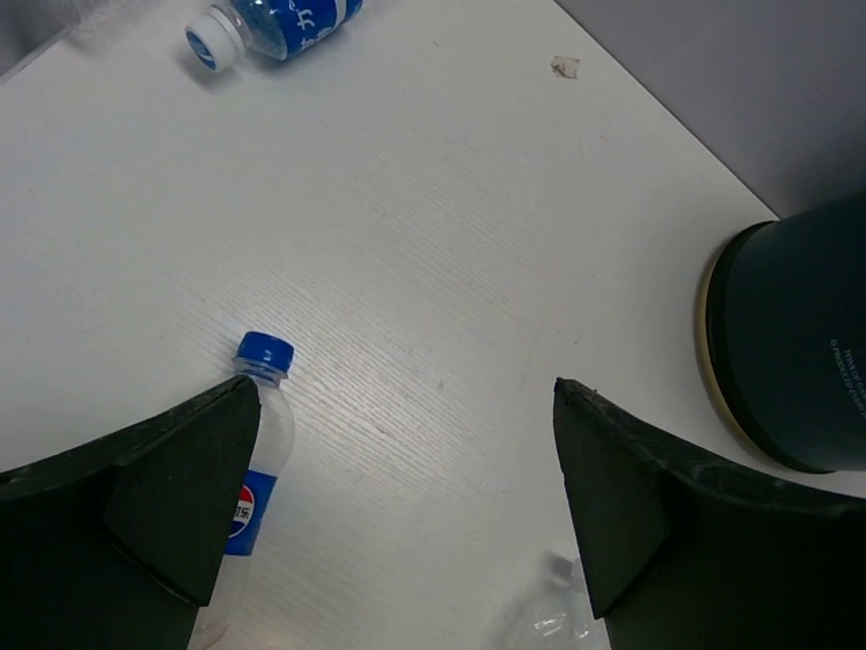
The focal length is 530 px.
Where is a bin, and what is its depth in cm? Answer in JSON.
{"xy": [800, 352], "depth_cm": 38.4}
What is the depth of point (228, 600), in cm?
26.0
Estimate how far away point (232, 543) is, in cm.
25.2
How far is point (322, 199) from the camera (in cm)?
35.9
